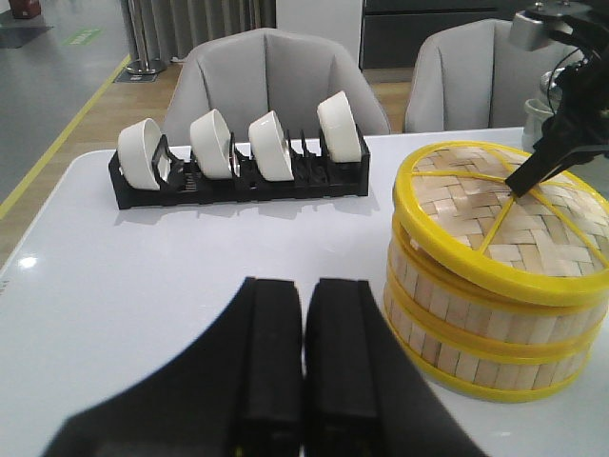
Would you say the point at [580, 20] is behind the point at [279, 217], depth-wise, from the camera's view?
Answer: no
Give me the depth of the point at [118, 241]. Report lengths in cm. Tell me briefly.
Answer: The point at [118, 241] is at a depth of 67.8cm.
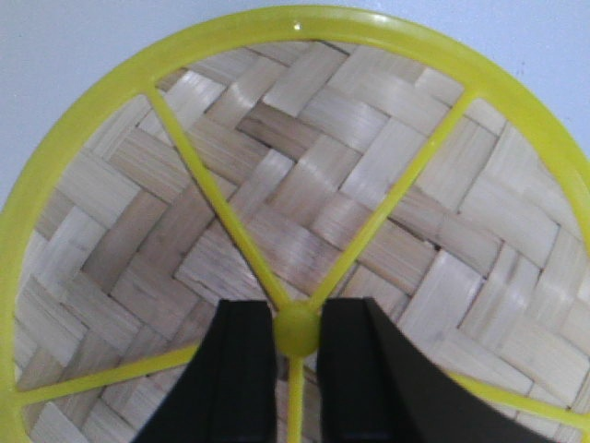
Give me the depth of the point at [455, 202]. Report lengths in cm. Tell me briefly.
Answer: The point at [455, 202] is at a depth of 14.8cm.
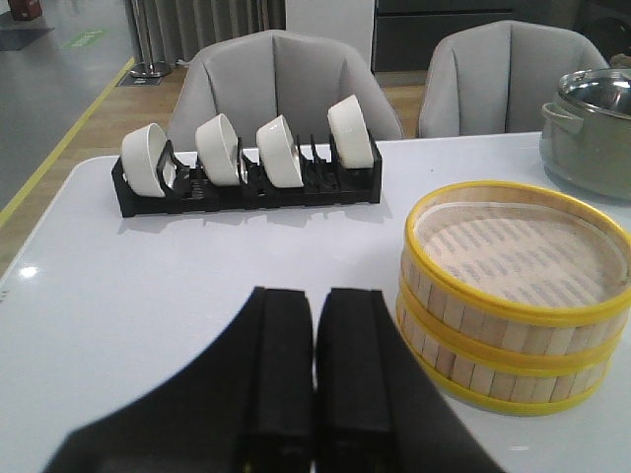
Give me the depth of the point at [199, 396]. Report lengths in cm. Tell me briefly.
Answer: The point at [199, 396] is at a depth of 7.4cm.
